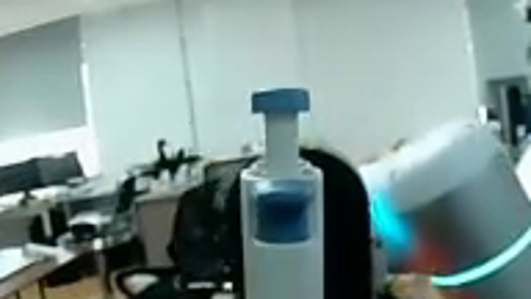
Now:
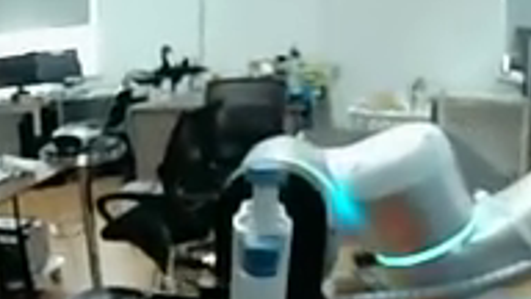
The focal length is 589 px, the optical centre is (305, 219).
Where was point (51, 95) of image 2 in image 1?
[57, 197]
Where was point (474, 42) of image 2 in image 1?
[448, 99]
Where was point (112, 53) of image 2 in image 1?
[110, 152]
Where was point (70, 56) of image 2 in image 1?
[71, 159]
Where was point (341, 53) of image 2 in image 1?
[325, 127]
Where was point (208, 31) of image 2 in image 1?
[199, 121]
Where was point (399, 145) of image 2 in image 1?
moved
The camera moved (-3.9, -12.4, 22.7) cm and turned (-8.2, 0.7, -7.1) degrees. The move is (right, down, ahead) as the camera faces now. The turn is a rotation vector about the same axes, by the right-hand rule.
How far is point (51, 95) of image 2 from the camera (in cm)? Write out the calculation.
Same point in image 1: (57, 197)
Lens distortion: too large to triangulate
Depth ≈ 488.3 cm
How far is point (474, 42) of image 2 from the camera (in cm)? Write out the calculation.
Same point in image 1: (448, 99)
Lens distortion: too large to triangulate
Depth ≈ 473.3 cm
